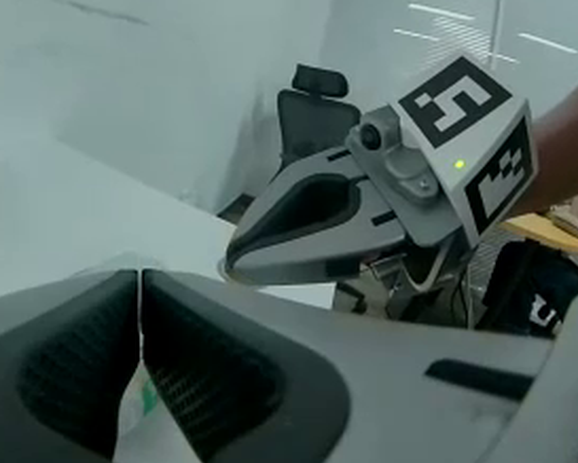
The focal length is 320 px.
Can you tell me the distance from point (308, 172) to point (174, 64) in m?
0.93

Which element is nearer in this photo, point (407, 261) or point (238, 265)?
point (238, 265)

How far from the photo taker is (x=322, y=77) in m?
1.96

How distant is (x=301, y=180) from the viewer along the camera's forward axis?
0.24m

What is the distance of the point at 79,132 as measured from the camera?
2.075 feet

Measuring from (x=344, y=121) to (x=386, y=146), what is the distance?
1941mm

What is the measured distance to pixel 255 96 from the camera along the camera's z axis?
1982mm

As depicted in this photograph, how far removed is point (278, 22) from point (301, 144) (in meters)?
0.85

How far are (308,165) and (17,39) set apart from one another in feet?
1.87

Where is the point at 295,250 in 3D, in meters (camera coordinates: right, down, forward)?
(0.004, 0.011, 0.203)

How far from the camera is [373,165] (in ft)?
0.75

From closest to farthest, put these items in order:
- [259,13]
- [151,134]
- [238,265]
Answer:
[238,265], [151,134], [259,13]

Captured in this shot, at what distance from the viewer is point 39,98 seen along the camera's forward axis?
18.46 inches

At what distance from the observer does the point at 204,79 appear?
1186mm

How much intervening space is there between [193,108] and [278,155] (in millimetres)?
1406

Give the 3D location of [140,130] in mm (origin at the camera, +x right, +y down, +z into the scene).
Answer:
(-449, -306, 897)

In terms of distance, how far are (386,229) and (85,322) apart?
0.558ft

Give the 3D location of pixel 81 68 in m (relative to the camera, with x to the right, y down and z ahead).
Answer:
(-0.447, -0.355, 0.546)

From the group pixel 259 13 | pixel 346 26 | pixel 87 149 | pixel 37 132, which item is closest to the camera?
pixel 37 132

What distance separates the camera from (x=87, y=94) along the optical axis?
1.979ft

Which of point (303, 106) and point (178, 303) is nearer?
point (178, 303)

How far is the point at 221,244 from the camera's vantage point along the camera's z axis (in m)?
0.49
